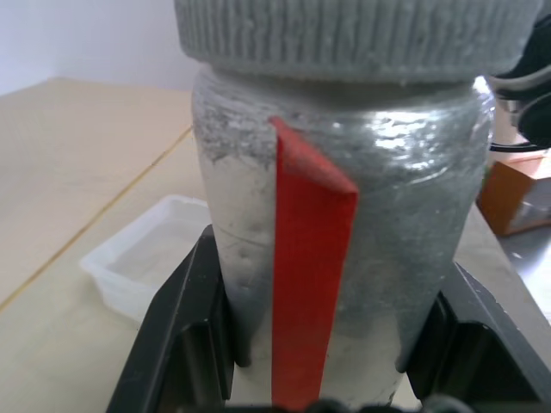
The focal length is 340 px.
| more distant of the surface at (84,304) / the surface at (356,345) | The surface at (84,304). |
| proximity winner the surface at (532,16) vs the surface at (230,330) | The surface at (532,16). |
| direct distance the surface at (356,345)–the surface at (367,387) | 1.5 centimeters. |
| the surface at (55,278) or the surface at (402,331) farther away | The surface at (55,278). |
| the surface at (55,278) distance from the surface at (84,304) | 4.0 centimeters. |
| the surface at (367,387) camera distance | 6.9 centimeters. |
